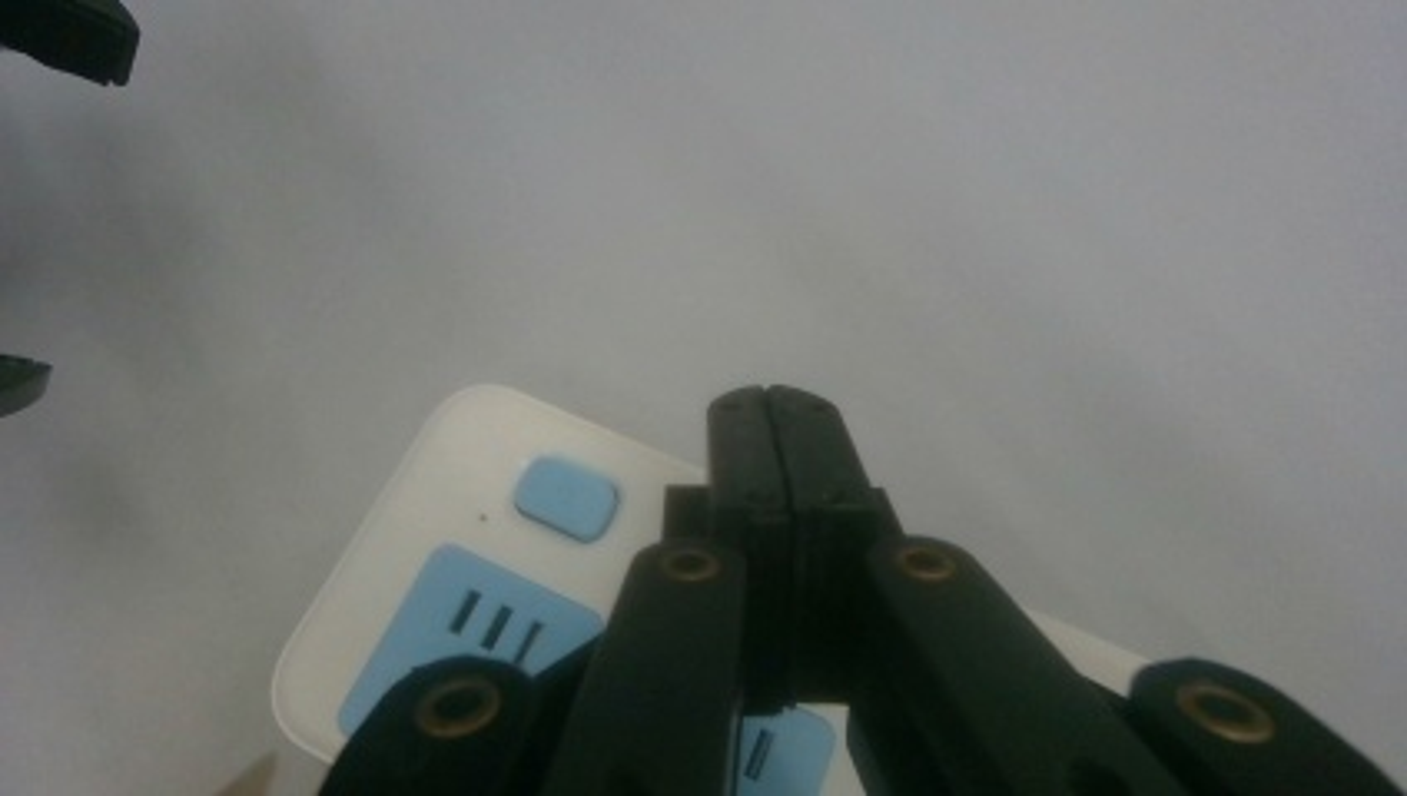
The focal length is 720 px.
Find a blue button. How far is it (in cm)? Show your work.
Pixel: (565, 495)
Edge pixels: (522, 475), (612, 519)
Apparent size = √((612 − 522)² + (519 − 475)²) = 100 px
Actual size ≈ 1.9 cm
Depth = focal length × actual size ÷ apparent size = 720 × 1.9 ÷ 100 = 13.7 cm
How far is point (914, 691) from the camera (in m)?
0.060
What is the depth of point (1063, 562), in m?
0.159
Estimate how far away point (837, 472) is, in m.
0.085
